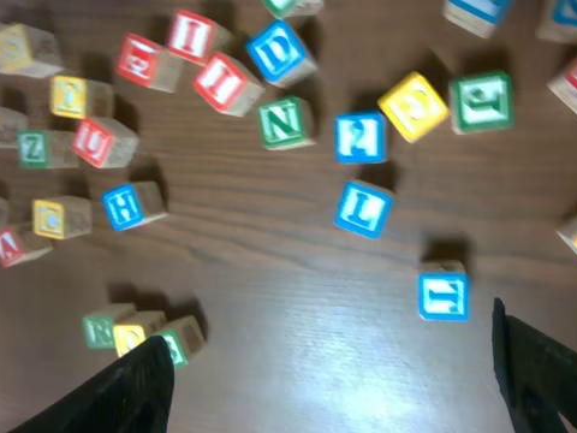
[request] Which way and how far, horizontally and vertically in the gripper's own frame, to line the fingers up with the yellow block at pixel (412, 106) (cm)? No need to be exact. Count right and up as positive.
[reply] 6, 3
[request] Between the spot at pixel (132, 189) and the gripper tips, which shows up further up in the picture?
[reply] the spot at pixel (132, 189)
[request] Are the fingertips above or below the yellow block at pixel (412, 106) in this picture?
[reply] below
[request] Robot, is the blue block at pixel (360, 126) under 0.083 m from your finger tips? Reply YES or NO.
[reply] NO
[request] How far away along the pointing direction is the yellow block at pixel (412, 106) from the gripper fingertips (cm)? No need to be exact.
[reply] 17
